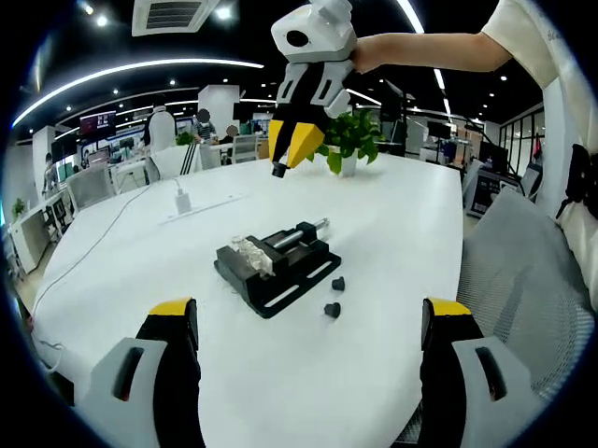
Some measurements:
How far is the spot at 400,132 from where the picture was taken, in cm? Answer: 174.2 centimeters
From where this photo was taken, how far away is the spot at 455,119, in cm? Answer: 396.8 centimeters
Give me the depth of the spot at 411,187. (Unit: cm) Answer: 71.2 centimeters
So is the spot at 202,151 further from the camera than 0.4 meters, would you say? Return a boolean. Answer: True
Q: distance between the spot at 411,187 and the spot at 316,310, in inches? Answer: 27.2 inches
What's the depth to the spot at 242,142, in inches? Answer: 112.3 inches
